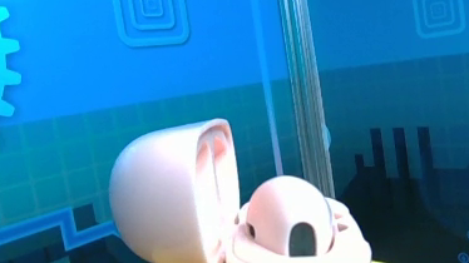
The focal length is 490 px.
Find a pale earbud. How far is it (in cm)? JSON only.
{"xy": [287, 218], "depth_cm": 6.7}
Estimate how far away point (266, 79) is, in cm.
83.5
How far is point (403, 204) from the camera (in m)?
0.810
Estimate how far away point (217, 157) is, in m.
0.082
